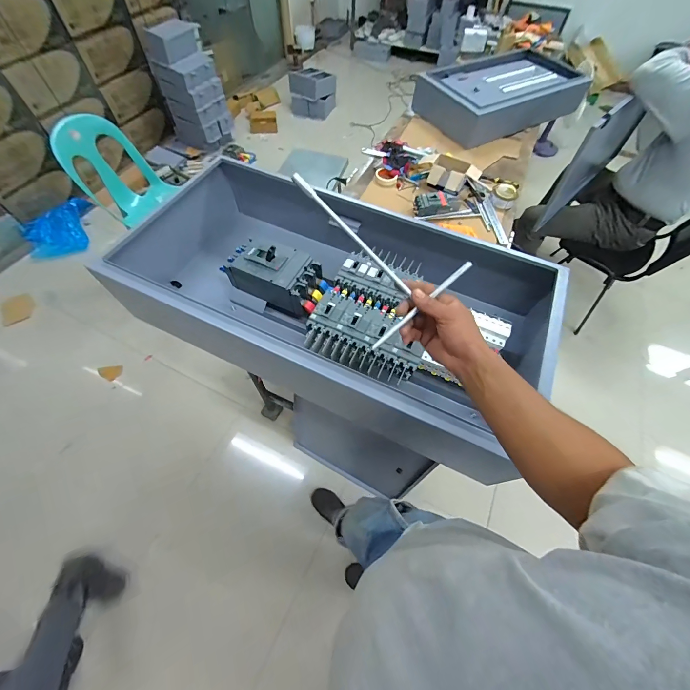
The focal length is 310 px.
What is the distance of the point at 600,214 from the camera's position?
1469 mm

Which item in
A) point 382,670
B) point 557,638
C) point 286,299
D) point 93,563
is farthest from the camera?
point 93,563

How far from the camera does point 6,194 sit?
191.0 cm

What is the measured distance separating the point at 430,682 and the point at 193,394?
2103 millimetres

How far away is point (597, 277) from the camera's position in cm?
150.0

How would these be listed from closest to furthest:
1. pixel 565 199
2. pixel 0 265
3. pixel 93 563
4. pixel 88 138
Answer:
pixel 93 563 < pixel 88 138 < pixel 565 199 < pixel 0 265

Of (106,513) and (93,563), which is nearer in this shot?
(93,563)

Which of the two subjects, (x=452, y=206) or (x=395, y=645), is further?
(x=452, y=206)

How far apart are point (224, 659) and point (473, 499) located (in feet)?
5.565

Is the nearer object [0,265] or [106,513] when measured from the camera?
[106,513]

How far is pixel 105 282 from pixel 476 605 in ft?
3.262

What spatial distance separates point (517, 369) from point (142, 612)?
227.3 cm

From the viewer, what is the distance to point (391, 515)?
23.11 inches

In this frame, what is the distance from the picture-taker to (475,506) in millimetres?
1396

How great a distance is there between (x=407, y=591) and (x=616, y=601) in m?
0.198

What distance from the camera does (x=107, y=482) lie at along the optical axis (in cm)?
182.0

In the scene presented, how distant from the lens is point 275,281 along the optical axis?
85.8cm

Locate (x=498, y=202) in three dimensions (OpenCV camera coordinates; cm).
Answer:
(63.4, -58.9, 127.4)

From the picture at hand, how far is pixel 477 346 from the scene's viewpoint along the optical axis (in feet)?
1.306

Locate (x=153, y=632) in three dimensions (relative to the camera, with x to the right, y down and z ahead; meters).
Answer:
(-1.045, 1.573, 1.687)

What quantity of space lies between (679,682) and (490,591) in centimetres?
11.1

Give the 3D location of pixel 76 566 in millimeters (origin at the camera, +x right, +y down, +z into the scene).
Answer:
(-848, 699, 974)

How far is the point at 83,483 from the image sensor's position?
1728 millimetres
